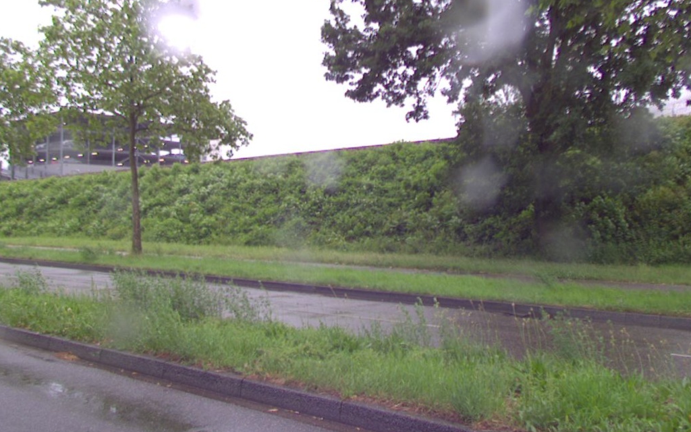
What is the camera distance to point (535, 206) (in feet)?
93.2

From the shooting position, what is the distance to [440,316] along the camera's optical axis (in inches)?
447

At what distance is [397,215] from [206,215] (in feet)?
45.0

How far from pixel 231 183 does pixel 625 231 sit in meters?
24.5

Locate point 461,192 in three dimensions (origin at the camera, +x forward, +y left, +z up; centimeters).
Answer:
(2567, -435, 85)

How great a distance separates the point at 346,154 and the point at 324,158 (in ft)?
4.31

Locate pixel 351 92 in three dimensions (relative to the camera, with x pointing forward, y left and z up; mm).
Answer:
(24749, -186, 4419)

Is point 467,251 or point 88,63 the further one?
point 467,251

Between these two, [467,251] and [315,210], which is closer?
[467,251]

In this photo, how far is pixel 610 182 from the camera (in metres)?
24.0

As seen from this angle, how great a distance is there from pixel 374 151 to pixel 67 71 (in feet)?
61.7

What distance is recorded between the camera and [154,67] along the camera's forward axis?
2090cm

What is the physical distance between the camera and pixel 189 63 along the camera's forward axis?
22.7 m

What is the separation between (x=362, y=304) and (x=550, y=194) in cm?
1278

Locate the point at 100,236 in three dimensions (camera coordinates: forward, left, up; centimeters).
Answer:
(4374, 1628, -131)

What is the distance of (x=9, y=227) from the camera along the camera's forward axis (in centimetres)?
5048

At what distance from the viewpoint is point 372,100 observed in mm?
26036

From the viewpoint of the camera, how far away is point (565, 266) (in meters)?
19.6

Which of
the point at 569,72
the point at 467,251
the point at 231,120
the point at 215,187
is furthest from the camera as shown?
the point at 215,187

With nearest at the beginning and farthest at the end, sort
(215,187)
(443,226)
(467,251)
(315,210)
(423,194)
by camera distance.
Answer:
1. (467,251)
2. (443,226)
3. (423,194)
4. (315,210)
5. (215,187)

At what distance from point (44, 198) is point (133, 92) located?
41.4 m

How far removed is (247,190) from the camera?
39.9 m

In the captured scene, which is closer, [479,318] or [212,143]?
[479,318]
